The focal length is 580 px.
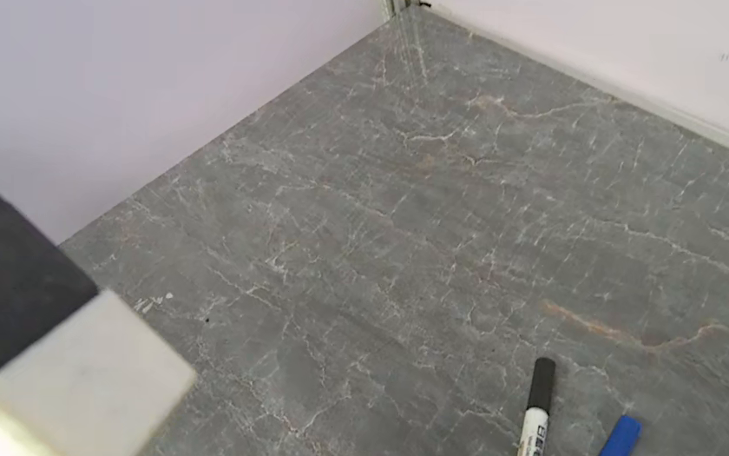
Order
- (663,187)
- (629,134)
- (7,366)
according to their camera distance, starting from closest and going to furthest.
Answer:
(7,366)
(663,187)
(629,134)

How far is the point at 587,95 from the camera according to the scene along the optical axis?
1.762 ft

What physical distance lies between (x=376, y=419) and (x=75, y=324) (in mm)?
317

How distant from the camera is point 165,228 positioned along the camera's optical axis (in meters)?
0.58

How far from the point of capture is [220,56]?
659 millimetres

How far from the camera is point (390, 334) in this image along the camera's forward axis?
42.2cm

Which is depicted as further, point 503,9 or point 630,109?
point 503,9

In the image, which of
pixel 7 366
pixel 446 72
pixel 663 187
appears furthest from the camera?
pixel 446 72

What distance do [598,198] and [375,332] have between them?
0.20 m

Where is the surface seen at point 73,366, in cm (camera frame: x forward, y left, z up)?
(8.1, 4.0, -1.8)

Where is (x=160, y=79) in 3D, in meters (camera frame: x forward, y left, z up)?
(0.633, 0.208, 0.138)

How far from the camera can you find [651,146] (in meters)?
0.47

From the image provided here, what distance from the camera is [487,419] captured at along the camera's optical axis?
358mm

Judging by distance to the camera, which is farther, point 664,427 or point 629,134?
point 629,134

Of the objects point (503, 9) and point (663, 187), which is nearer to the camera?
point (663, 187)

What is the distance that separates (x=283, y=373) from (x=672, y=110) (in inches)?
15.04

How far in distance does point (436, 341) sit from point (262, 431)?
0.445ft

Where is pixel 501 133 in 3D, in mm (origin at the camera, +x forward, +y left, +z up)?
(536, -123, 76)

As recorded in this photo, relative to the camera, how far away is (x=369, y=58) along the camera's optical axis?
0.68 meters

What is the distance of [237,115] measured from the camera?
2.282 ft

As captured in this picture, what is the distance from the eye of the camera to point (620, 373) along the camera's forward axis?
1.166 feet

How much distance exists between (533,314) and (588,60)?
0.933ft

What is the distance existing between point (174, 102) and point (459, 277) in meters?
0.38
